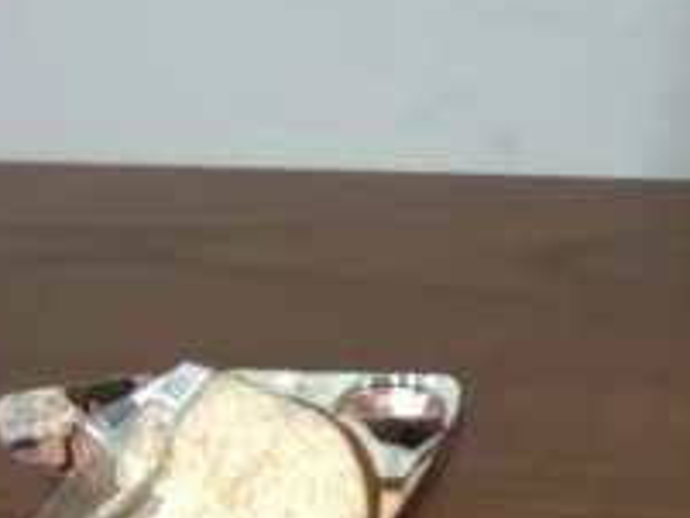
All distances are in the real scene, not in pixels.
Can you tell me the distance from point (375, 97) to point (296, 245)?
10.1 centimetres

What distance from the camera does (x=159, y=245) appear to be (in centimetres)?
58.2

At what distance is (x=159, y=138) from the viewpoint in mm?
662

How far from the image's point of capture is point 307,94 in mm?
627

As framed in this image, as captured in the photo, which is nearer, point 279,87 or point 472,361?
point 472,361

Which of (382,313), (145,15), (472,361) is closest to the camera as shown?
(472,361)

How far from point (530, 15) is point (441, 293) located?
0.163 m

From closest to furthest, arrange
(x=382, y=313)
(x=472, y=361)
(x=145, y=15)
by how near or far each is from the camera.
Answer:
(x=472, y=361), (x=382, y=313), (x=145, y=15)

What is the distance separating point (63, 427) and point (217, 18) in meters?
0.293

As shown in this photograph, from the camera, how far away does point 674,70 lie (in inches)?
22.35

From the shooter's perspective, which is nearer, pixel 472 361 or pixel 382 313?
pixel 472 361

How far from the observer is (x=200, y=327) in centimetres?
50.5

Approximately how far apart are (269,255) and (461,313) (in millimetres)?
111

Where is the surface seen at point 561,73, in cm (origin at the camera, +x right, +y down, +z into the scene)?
(11.3, -9.7, 58.4)

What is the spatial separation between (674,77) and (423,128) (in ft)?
0.452

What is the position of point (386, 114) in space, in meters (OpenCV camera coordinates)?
(0.025, -0.077, 0.622)

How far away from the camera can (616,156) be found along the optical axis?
59.8cm

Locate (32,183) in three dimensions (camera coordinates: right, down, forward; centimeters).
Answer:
(-16.1, -3.9, 66.1)

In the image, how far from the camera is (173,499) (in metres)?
0.352

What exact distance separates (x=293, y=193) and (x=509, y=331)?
0.617 feet

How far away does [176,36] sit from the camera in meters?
0.630

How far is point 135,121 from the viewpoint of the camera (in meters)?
0.661
